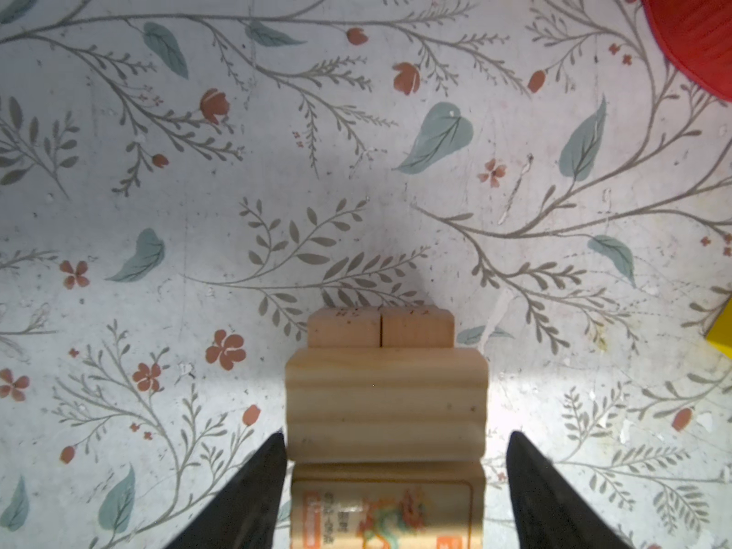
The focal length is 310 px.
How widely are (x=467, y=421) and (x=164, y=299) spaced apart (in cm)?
12.9

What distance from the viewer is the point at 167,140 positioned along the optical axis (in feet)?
0.437

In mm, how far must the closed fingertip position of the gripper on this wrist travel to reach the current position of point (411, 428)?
10

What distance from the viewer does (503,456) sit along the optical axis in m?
0.134

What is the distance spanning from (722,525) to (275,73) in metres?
0.274

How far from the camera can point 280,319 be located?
136 mm

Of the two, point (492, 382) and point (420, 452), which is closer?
point (420, 452)

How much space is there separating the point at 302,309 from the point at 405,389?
2.43 inches

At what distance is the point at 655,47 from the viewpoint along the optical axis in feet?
0.370

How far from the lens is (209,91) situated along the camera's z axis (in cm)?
13.0

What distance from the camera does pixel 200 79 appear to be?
13.0 centimetres

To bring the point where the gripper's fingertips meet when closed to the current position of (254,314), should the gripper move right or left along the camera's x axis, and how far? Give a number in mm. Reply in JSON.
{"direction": "left", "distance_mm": 55}

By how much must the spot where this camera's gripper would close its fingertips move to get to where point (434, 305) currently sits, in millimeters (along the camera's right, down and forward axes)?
(21, -39, 35)

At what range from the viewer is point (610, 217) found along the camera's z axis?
0.395 feet

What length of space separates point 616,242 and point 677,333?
0.157ft

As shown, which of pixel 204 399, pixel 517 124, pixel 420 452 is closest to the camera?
pixel 420 452

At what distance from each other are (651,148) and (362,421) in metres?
0.151

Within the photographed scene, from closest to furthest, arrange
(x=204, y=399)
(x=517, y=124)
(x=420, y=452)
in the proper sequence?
(x=420, y=452) → (x=517, y=124) → (x=204, y=399)

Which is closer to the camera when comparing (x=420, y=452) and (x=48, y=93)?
(x=420, y=452)

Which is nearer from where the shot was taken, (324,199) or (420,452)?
(420,452)

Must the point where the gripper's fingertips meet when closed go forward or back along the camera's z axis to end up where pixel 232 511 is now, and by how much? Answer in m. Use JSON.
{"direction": "back", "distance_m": 0.025}

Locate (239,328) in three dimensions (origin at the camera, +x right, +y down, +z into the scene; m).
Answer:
(-0.053, 0.022, 0.138)

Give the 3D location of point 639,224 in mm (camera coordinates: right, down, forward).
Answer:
(116, -20, 119)

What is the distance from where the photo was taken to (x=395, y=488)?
9.3cm

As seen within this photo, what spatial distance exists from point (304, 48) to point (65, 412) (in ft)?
0.582

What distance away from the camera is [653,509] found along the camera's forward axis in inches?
5.12

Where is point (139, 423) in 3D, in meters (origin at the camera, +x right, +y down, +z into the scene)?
(-0.098, 0.061, 0.146)
